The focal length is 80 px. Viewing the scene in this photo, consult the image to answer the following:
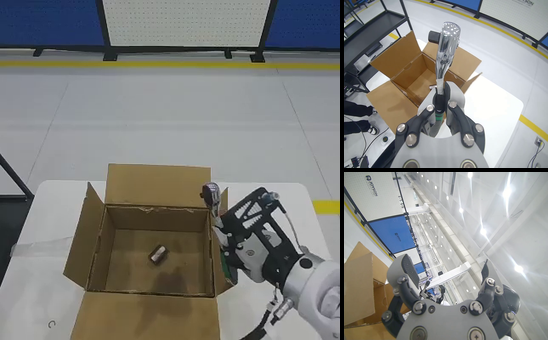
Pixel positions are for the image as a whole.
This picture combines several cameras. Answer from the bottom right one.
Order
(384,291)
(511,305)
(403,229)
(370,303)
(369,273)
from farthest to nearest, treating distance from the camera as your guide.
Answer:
1. (403,229)
2. (384,291)
3. (511,305)
4. (369,273)
5. (370,303)

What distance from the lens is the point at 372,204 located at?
1.59 meters

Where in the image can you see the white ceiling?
(503,251)

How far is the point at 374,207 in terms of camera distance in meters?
1.66

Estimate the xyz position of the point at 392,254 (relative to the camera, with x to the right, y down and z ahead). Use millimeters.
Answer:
(-2182, -72, 2939)

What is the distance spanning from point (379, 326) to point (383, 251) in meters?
2.85

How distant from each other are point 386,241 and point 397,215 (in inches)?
40.02

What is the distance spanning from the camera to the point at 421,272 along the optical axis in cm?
548.3

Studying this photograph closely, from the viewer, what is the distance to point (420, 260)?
4.28 meters

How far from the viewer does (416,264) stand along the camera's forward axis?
4377 mm

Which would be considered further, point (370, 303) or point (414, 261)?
point (414, 261)

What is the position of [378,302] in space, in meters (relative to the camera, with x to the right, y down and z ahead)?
(-0.425, 0.286, 0.435)

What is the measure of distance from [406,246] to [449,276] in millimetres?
3775

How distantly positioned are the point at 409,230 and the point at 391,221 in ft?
1.95

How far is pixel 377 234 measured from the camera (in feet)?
7.01

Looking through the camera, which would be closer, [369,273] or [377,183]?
[369,273]

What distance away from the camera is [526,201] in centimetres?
262.0

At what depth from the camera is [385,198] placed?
1641mm
